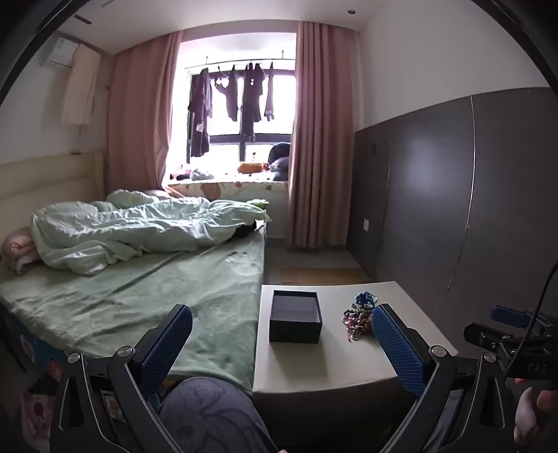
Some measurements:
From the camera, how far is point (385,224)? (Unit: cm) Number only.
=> 134.7
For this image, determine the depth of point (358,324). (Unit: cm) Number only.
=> 44.6
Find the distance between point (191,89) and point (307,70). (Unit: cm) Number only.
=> 172.0
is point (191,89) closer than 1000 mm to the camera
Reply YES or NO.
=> NO.
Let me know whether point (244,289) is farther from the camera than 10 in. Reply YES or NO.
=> YES.
